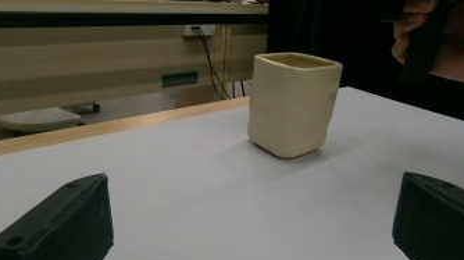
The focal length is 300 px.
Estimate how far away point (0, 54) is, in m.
1.119
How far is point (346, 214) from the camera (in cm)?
27.6
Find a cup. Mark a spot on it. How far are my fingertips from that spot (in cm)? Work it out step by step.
Where the fingertips would meet: pixel (245, 187), depth ≈ 11.4 cm
Cup: pixel (296, 78), depth ≈ 30.8 cm
Forward = object depth − fingertip depth = 30.8 − 11.4 = 19.4 cm
Right of the fingertips ≈ 6.9 cm
Down from the fingertips ≈ -9.8 cm
Straight-line distance = √(forward² + right² + down²) = √(19.4² + 6.9² + (-9.8)²) = 22.8 cm
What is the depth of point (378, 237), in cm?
25.2
